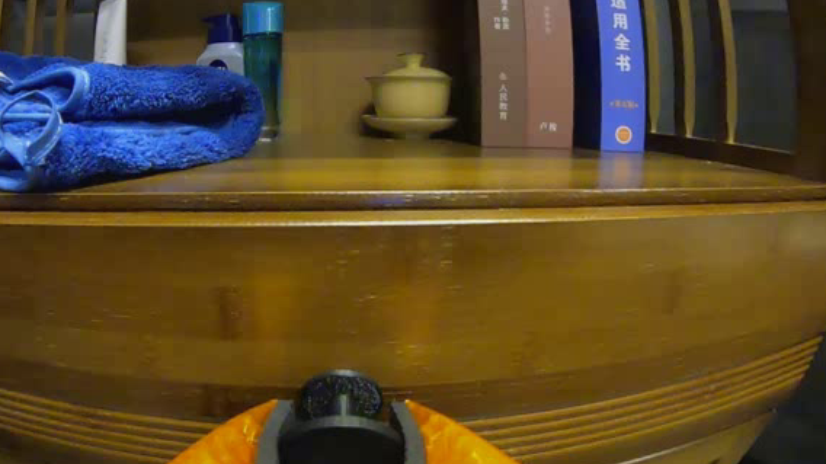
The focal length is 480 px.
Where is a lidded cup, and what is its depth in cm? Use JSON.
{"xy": [407, 90], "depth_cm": 38.8}
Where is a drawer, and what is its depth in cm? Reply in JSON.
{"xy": [336, 325], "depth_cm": 15.3}
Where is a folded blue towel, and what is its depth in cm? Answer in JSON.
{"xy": [74, 120], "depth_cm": 17.4}
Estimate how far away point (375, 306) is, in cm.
15.2
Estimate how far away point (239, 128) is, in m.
0.28
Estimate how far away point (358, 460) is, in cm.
11.1
